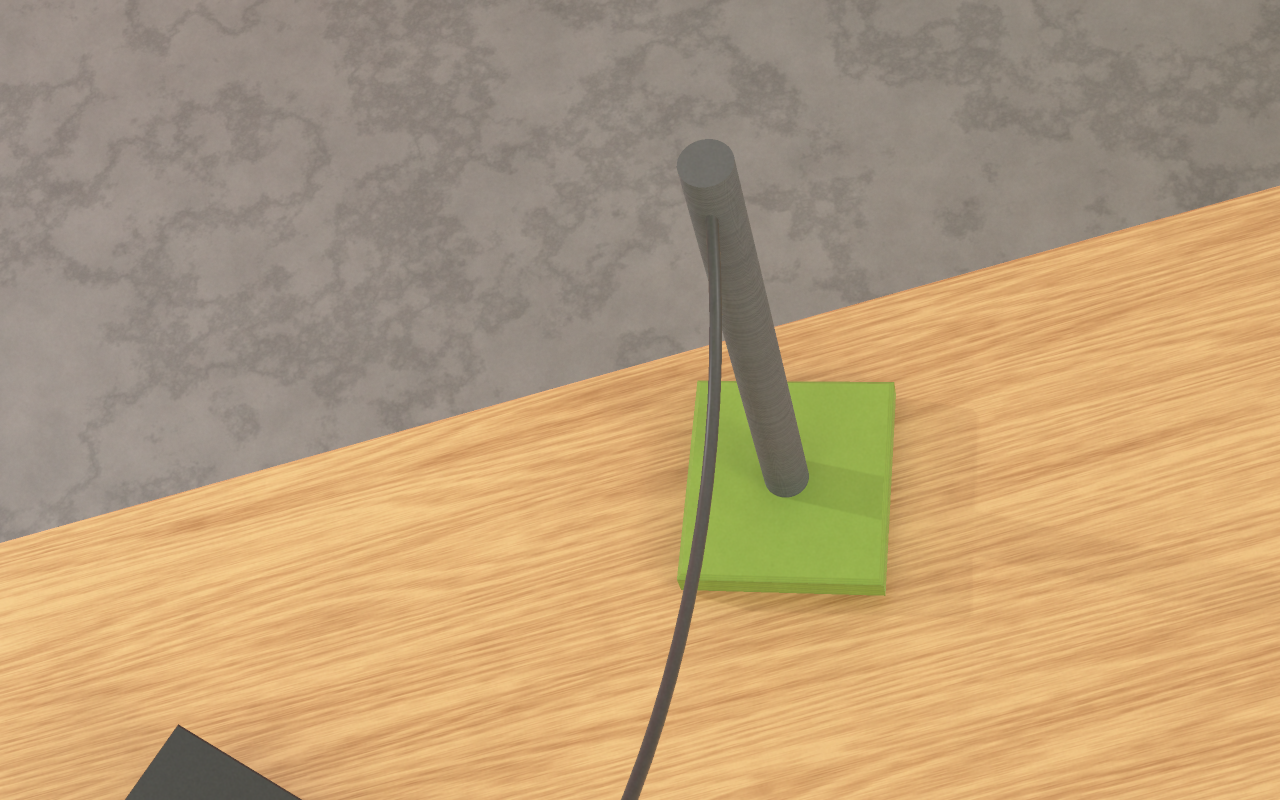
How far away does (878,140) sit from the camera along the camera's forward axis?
1.893m

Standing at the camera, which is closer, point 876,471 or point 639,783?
point 639,783

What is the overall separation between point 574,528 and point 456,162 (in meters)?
1.130

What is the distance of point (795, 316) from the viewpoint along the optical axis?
1.820 meters

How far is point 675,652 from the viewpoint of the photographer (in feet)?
2.016

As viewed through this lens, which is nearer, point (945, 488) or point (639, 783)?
point (639, 783)

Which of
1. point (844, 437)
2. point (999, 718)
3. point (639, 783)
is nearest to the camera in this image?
point (639, 783)

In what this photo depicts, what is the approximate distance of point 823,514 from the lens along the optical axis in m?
0.849

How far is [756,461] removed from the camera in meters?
0.867

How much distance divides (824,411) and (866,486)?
0.040 metres

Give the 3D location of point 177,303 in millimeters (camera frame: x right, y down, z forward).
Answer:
(-440, -92, 1946)

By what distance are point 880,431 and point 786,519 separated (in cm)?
5.6

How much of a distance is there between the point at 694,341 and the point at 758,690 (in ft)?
3.302

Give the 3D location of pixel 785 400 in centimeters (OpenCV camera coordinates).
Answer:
(5.6, 0.0, 79.1)

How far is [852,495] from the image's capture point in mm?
851

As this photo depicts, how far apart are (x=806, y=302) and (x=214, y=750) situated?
42.45 inches

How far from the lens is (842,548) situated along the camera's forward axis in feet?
2.758

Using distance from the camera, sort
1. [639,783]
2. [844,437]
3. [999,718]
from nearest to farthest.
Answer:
[639,783] → [999,718] → [844,437]

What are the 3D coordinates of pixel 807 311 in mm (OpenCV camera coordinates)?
(149, -79, 1820)

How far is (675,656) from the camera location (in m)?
0.613

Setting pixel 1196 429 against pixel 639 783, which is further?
pixel 1196 429

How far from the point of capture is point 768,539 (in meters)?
0.848

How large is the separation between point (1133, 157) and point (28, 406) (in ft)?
3.428
